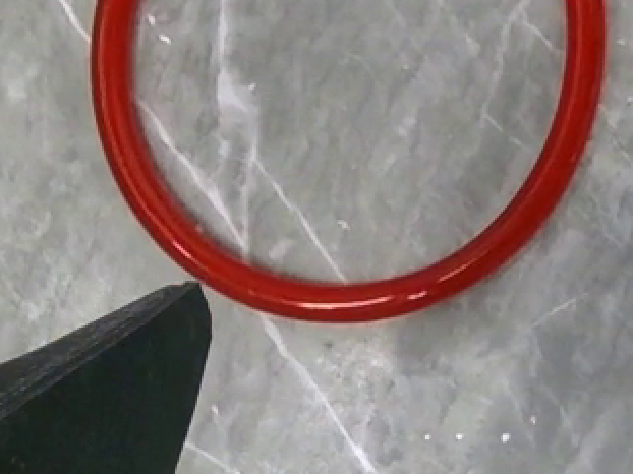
1. I need to know: is the surface at (60, 11) over 20 inches from the camera? True or false?
false
2. what is distance of the surface at (361, 232) to the camera
Roughly is fine. Tell me briefly.
The surface at (361, 232) sits about 12 inches away.
3. What is the distance between the camera and the surface at (220, 112)? Roughly is fine. Tell me briefly.
12 inches or so.
4. Please tell me the depth of the surface at (483, 320) as seen from the camera. Roughly is fine. Tell me briefly.
The surface at (483, 320) sits about 12 inches away.
